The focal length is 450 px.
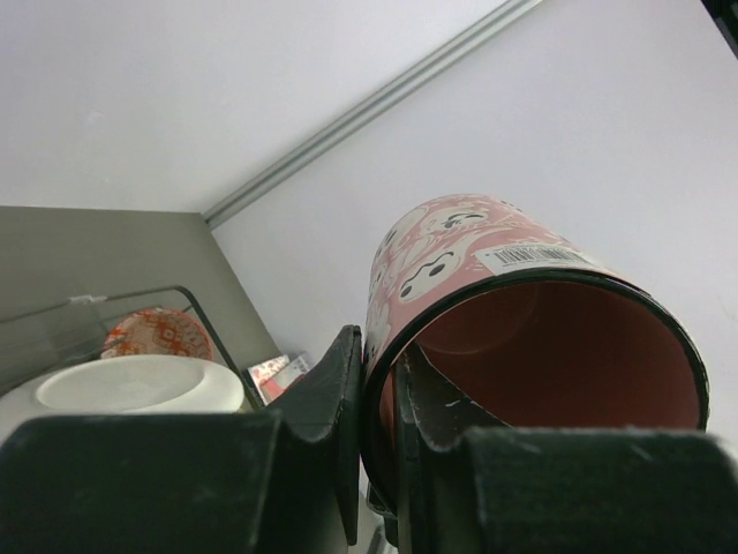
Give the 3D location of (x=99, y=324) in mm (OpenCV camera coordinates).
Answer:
(-338, 58, 548)

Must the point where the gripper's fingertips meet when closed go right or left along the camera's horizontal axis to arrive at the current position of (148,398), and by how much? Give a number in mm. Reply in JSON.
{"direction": "left", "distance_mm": 196}

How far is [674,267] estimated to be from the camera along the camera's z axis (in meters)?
0.758

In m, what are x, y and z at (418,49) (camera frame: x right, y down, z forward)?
(0.072, -0.382, 0.748)

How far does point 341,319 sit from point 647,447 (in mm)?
877

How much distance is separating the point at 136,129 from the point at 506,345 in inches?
20.64

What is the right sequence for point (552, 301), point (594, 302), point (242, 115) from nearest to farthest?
point (594, 302), point (552, 301), point (242, 115)

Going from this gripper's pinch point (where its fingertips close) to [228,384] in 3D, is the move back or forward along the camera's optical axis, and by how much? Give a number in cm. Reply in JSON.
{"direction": "forward", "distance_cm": 27.8}

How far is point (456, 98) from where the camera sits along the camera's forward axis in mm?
801

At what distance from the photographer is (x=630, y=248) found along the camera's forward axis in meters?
0.769

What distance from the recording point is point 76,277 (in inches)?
21.86

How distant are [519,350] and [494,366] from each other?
0.012m

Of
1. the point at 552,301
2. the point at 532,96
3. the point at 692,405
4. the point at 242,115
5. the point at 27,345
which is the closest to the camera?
the point at 692,405

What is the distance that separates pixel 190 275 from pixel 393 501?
72.0 cm

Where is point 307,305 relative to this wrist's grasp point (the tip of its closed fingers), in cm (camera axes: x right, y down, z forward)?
(-13.8, 3.7, 76.5)

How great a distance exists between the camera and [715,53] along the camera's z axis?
0.705 m

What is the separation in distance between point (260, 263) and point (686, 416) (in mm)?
871

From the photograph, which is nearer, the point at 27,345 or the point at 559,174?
the point at 27,345

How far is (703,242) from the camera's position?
29.28 inches

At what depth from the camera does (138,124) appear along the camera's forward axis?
52.1cm

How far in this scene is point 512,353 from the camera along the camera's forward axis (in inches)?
7.00

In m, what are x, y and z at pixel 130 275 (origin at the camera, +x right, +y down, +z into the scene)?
(-0.348, -0.004, 0.638)

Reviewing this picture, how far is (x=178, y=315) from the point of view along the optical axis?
0.507m

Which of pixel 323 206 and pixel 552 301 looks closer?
pixel 552 301

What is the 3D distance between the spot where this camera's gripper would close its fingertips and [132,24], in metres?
0.399

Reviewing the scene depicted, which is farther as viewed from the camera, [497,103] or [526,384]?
[497,103]

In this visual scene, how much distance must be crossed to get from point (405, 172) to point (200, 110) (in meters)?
0.390
